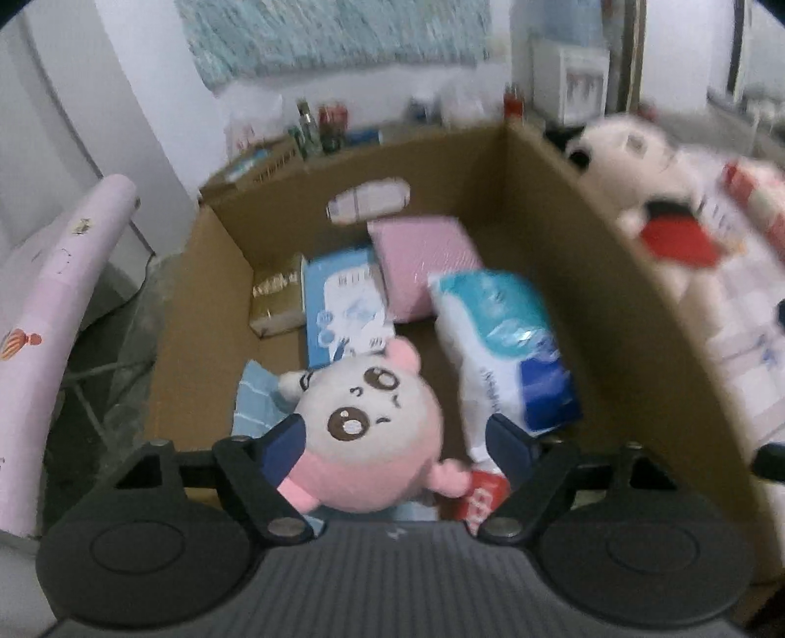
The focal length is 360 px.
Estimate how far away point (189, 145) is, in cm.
102.6
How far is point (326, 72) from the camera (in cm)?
123.7
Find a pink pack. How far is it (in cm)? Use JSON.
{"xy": [421, 265], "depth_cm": 28.4}
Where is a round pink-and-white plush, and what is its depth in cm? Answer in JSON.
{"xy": [373, 422], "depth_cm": 17.1}
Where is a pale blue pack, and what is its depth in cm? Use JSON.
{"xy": [344, 305], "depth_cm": 29.0}
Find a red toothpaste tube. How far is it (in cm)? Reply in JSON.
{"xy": [483, 496], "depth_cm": 18.9}
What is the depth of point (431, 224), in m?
0.313
